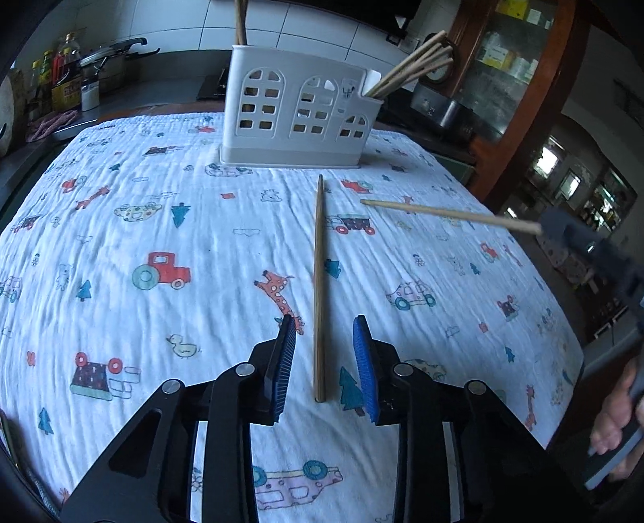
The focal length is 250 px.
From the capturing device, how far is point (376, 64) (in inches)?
36.53

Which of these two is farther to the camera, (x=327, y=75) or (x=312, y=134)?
(x=312, y=134)

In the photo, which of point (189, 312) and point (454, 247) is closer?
point (189, 312)

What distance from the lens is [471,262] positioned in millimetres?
264

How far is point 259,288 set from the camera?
16.6 cm

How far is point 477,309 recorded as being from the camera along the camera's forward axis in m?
0.211

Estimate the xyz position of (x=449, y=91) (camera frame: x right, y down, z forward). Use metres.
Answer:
(0.661, -0.895, 0.970)

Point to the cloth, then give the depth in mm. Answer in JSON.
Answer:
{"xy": [121, 225], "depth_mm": 160}

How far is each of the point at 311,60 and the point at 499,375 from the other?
352 millimetres

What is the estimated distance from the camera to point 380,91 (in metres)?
0.251

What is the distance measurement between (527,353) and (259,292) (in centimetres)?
28.0

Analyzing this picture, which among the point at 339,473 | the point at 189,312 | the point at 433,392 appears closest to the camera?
the point at 433,392

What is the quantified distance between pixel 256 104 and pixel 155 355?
9.67 inches

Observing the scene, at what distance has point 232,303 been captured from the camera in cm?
15.2

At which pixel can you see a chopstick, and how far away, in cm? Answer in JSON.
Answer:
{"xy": [319, 282], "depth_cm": 18.0}

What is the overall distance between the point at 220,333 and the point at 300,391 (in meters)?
0.059

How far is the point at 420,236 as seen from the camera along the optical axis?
26.3cm

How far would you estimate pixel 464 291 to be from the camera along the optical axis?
0.224 m

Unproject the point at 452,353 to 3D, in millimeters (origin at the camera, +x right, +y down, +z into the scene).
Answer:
(101, 75, 169)
